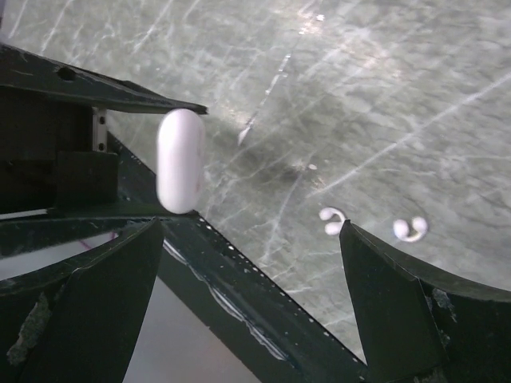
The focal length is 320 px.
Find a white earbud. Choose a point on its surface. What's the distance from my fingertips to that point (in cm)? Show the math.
Where the fingertips would meet: at (250, 228), depth ≈ 14.9 cm
White earbud: at (419, 225), depth ≈ 27.3 cm
Forward = object depth - fingertip depth = 27.3 - 14.9 = 12.4 cm
Right of the fingertips ≈ 14.4 cm
Down from the fingertips ≈ 1.3 cm
Total distance = √(forward² + right² + down²) = √(12.4² + 14.4² + 1.3²) = 19.0 cm
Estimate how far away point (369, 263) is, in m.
0.11
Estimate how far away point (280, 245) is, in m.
0.35
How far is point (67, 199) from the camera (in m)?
0.21
